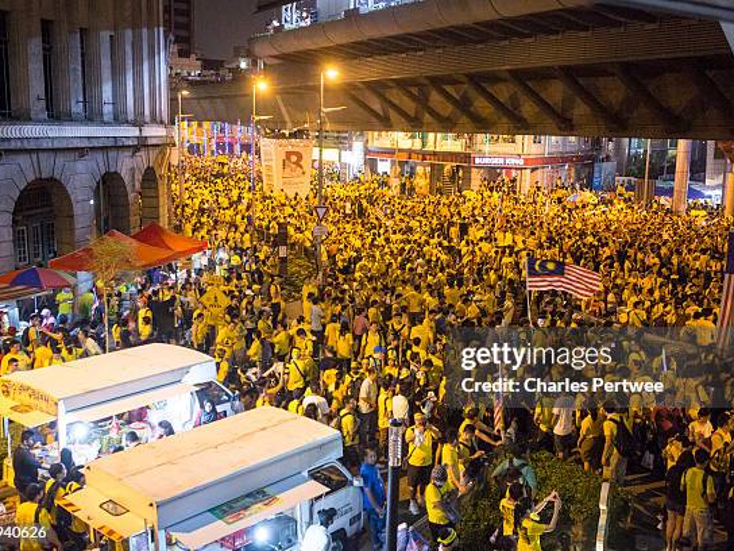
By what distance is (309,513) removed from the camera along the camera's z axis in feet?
29.9

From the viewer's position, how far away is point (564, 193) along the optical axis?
4394 centimetres

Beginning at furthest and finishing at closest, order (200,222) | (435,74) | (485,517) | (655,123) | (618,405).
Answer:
(200,222), (435,74), (655,123), (618,405), (485,517)

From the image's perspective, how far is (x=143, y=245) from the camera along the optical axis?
60.4 feet

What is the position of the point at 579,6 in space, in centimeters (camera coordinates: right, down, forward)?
(399, -505, 1431)

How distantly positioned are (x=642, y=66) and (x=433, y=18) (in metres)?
5.19

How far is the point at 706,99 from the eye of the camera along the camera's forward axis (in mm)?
15393

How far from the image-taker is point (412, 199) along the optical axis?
139 ft

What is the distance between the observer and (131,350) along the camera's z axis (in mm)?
12482

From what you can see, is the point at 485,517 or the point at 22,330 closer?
the point at 485,517

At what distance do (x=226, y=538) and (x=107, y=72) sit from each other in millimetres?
20341

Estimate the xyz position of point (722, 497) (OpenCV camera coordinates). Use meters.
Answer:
(4.74, 2.96, 10.15)

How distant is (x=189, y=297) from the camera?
1970 centimetres

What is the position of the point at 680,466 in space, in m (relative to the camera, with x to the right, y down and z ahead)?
(3.83, 2.33, 9.29)

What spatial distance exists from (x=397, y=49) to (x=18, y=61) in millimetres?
10713

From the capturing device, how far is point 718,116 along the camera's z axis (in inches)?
605

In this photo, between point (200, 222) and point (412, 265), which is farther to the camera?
point (200, 222)

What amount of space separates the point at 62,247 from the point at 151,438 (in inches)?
528

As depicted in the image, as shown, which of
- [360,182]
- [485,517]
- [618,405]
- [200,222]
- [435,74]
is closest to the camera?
[485,517]

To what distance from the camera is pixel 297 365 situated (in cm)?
1269

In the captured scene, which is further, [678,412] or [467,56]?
[467,56]

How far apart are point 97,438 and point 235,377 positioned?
3.49 m

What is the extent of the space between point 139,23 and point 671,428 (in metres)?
22.9
